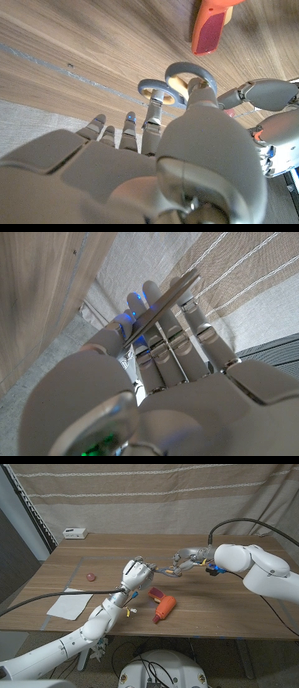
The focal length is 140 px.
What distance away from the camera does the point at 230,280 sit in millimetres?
541

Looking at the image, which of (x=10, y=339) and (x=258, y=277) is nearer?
(x=10, y=339)

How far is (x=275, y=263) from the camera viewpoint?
1.508 ft

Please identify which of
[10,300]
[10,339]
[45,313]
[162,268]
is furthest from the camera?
[162,268]

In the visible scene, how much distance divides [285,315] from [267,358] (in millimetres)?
999

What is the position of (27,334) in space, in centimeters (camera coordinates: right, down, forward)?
(-33.7, -2.4, 42.0)

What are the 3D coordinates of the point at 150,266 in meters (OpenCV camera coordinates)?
(0.009, -0.311, 0.610)

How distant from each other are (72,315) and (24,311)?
0.560 m

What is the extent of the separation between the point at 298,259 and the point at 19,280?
74.9cm

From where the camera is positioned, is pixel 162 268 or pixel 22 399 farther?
pixel 22 399

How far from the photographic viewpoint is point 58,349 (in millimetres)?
836

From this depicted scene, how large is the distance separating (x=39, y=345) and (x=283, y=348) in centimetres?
187.5

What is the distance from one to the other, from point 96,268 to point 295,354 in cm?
168.4

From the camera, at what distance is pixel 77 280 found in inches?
19.82

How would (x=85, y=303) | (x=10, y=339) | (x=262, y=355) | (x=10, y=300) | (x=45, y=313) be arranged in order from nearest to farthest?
1. (x=10, y=300)
2. (x=10, y=339)
3. (x=45, y=313)
4. (x=85, y=303)
5. (x=262, y=355)

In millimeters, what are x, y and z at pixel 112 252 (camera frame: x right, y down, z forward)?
(-153, -359, 620)

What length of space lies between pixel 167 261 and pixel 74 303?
0.469 metres

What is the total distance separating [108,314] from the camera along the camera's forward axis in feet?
2.931

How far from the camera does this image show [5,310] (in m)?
0.259

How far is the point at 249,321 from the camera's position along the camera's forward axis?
636 mm

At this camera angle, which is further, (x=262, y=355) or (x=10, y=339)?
(x=262, y=355)

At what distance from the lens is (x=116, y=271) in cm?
67.6

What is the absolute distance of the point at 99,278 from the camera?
734mm
